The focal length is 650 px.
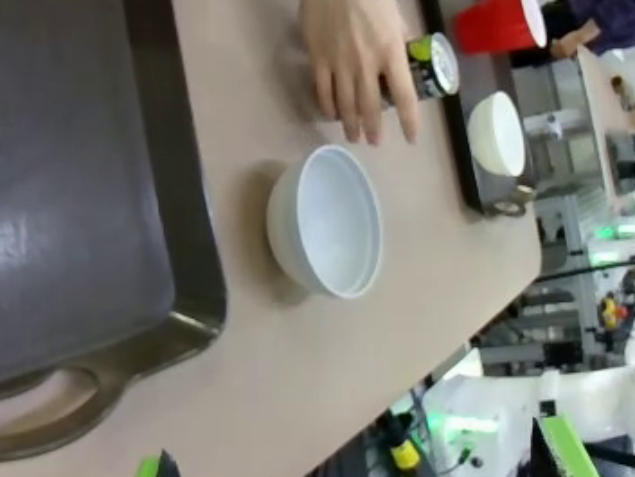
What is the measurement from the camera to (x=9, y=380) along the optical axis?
11.30 inches

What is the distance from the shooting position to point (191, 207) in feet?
1.263

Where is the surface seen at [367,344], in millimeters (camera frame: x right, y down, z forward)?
(44, 95, 574)

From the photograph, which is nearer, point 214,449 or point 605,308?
point 214,449

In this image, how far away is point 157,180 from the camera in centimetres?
38.6

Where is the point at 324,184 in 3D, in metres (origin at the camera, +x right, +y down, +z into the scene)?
(0.006, -0.042, 0.508)

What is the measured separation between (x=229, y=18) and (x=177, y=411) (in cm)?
28.5

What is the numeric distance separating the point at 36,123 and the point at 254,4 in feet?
0.792

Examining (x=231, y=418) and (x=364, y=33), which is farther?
(x=364, y=33)

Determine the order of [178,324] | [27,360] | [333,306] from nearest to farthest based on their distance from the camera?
[27,360], [178,324], [333,306]

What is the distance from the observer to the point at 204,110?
1.428ft

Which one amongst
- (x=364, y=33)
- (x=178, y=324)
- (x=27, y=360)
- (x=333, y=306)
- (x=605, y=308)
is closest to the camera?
(x=27, y=360)

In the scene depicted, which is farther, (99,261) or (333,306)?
(333,306)

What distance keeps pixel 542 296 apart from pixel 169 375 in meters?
2.446

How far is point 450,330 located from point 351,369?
22.5 cm

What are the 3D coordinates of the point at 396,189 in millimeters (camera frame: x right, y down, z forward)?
(81, -49, 664)

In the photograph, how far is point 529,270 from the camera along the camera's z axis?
1.047m

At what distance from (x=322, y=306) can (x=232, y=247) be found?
0.375 ft

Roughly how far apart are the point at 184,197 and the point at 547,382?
0.757 meters

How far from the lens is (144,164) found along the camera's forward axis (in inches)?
15.03

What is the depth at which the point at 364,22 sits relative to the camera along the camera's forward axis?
1.576ft

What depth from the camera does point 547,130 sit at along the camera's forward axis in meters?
2.707

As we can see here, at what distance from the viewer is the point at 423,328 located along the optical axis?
676 millimetres
